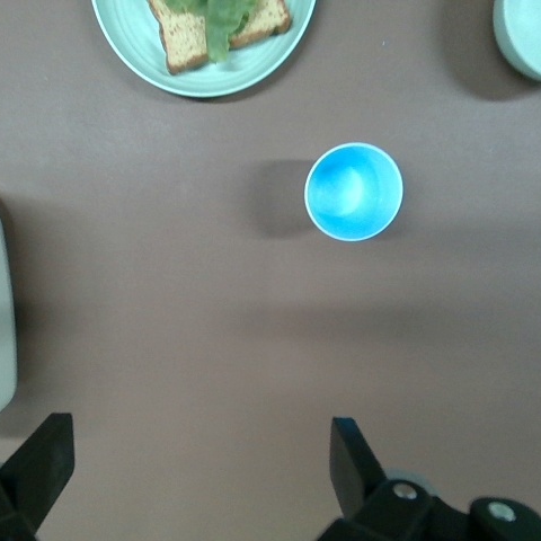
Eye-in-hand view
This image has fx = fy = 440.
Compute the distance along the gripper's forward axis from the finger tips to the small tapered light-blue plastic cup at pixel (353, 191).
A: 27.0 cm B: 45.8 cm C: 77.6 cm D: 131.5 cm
A
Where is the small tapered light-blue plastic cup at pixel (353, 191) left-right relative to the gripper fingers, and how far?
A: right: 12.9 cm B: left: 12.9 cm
A
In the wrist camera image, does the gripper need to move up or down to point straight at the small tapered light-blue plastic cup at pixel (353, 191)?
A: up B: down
A
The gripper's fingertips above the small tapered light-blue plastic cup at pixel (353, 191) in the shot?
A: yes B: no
B
